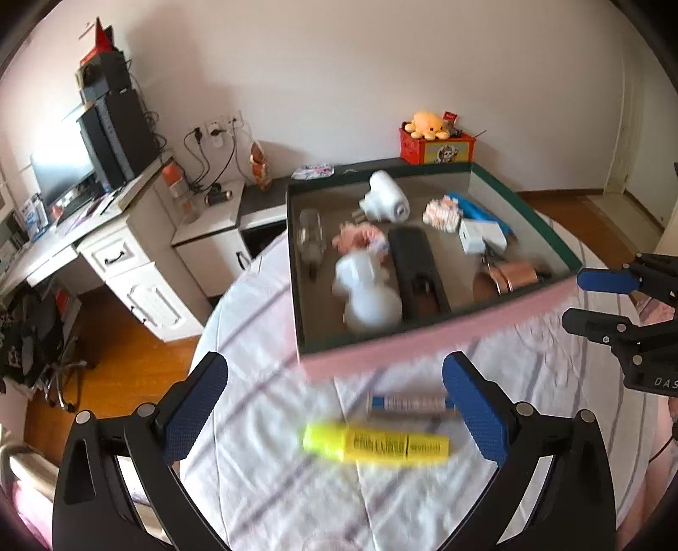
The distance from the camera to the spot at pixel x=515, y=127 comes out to 111.9 cm.
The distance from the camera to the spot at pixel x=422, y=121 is 93.1 cm.
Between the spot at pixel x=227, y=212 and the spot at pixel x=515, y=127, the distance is 170.2 cm.
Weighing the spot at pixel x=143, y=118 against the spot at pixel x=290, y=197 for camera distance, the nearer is the spot at pixel x=290, y=197.
